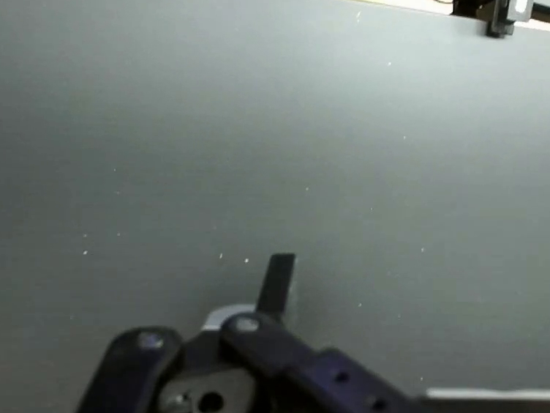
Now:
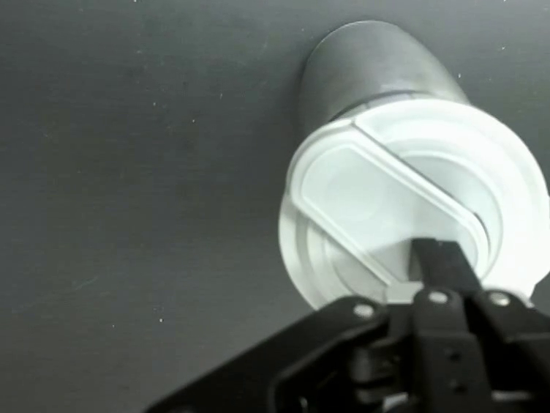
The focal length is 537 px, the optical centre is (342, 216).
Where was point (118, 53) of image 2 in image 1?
[29, 409]
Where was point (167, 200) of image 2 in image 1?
out of view
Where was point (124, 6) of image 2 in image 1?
[41, 373]
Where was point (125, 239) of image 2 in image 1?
out of view
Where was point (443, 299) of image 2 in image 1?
on the gripper
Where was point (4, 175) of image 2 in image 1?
out of view
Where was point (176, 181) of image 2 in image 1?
out of view
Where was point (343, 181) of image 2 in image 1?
out of view
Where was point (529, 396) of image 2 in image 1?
on the gripper
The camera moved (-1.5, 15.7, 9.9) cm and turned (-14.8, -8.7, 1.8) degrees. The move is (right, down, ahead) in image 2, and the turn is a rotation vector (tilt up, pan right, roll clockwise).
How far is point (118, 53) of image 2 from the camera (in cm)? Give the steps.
In image 1: (29, 409)
Lens distortion: small
Without the rotation = (29, 409) rotated by (14.8, 8.7, -1.8) degrees = (147, 262)
Parallax in y = 262 - 53 = 209 px
Pixels from centre = 262 - 216 = 46 px
Depth = (focal length · move down - pixels from centre · move ahead) / parallax = (537 · 15.7 - 46 · 9.9) / 209 = (8430.9 - 455.4) / 209 = 7975.5 / 209 = 38.2 cm
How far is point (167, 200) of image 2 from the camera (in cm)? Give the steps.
In image 1: out of view, so can't triangulate
Depth by eye ≈ 42.7 cm
